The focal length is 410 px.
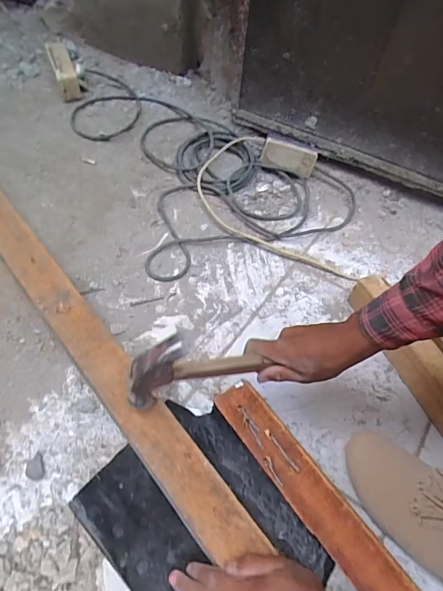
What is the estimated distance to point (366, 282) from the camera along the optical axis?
0.651m

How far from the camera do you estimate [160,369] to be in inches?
17.01

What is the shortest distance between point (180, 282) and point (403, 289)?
0.383m

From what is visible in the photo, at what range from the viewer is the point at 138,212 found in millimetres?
787

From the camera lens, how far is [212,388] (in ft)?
1.952

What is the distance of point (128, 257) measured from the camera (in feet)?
2.389

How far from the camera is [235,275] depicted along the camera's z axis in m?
0.726

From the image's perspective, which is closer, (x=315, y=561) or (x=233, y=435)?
(x=315, y=561)

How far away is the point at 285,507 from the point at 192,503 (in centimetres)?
13.1

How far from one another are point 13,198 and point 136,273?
0.886 ft

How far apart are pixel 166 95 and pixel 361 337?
783 millimetres

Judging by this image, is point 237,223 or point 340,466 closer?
point 340,466

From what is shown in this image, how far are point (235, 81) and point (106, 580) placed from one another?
879mm

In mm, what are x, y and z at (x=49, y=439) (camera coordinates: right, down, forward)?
(-231, 193, 545)

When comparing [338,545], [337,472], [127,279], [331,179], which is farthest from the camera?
[331,179]

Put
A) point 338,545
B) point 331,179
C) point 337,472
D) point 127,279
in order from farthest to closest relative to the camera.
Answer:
point 331,179 → point 127,279 → point 337,472 → point 338,545

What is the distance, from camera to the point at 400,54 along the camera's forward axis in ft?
2.333

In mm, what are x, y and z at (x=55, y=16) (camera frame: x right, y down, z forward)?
(-510, -856, 1249)

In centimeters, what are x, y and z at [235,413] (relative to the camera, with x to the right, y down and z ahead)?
(1.8, 15.7, 54.0)

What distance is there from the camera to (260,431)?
52.4cm

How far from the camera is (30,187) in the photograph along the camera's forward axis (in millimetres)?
762

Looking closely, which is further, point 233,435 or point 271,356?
point 233,435

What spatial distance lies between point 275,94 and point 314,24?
0.160 m
